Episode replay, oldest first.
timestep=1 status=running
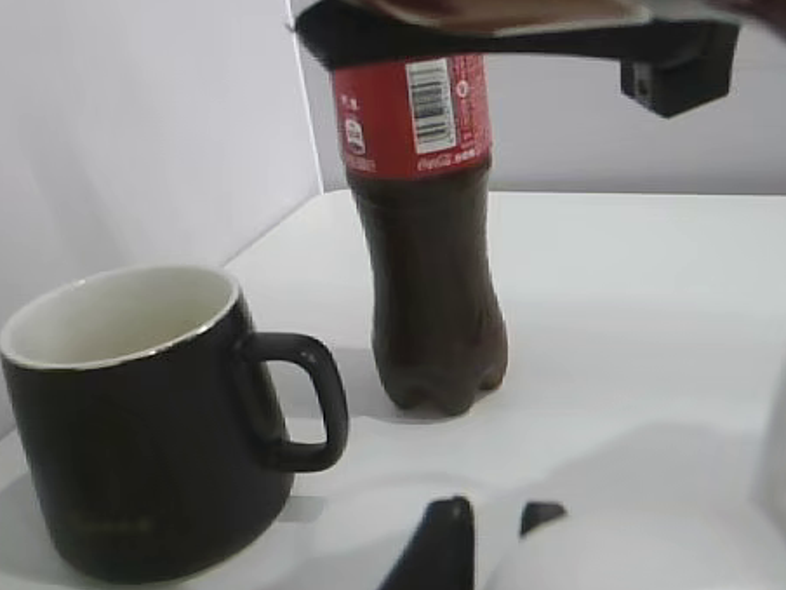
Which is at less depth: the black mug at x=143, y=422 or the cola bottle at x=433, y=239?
the black mug
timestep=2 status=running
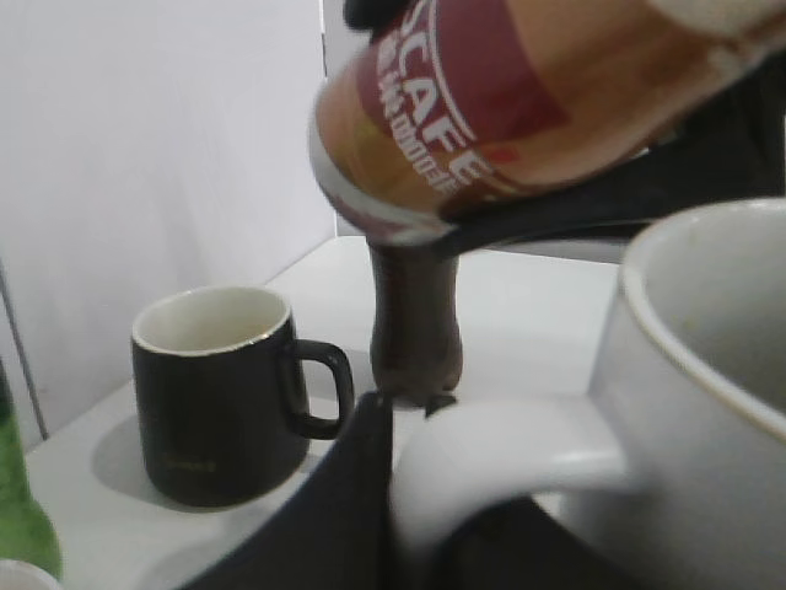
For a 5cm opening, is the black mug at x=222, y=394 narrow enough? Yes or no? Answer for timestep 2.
no
